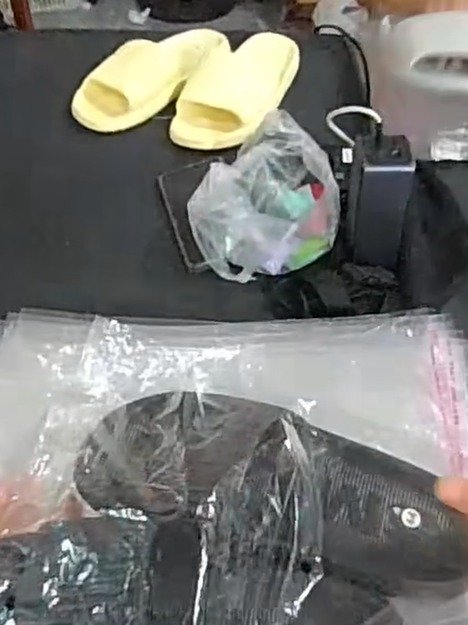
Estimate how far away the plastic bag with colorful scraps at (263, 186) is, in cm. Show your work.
Edge pixels: (205, 263), (327, 155)
Actual span ≈ 16.1 cm
Span in pixels = √((327 − 205)² + (263 − 155)²) = 163 px
Focal length ≈ 620 px
Depth = focal length × actual span ÷ span in pixels = 620 × 16.1 ÷ 163 = 61.2 cm
